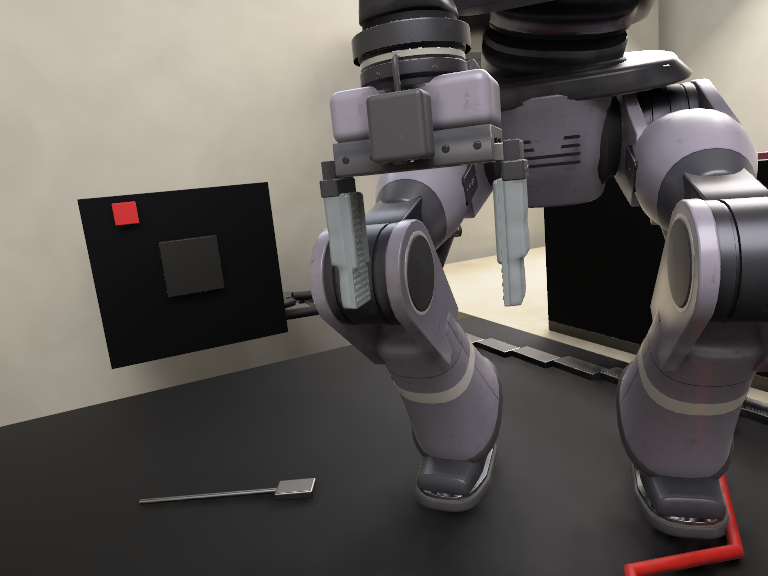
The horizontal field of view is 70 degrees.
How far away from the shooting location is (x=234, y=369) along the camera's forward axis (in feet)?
8.267

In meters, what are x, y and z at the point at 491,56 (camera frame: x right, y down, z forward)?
(0.140, -0.301, 0.711)

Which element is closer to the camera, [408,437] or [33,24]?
[408,437]

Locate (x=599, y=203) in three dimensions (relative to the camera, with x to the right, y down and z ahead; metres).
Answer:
(0.504, -0.197, 1.280)

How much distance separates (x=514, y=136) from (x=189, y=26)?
6.589 ft

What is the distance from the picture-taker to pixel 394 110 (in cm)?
29.0

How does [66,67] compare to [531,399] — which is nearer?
[531,399]

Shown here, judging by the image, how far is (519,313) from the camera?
1.719 meters

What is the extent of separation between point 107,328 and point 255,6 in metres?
1.569

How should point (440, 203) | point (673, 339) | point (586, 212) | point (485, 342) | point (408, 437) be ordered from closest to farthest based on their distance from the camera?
point (673, 339) → point (440, 203) → point (408, 437) → point (586, 212) → point (485, 342)

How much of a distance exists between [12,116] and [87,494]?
1.747m

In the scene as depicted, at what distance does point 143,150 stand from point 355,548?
2.018m

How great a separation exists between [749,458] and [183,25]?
2.378 m

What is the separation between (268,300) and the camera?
5.674 ft

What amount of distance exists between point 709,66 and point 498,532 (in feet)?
11.517

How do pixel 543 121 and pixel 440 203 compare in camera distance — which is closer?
pixel 440 203

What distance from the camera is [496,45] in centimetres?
69.7

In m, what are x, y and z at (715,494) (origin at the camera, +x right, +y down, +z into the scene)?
(0.395, 0.246, 0.652)

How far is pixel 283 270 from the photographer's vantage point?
2.560 m

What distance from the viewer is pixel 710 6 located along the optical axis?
318.2 centimetres

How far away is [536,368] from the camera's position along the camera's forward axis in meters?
1.241

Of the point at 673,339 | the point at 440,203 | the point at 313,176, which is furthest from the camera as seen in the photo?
the point at 313,176

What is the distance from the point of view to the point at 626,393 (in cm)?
71.2
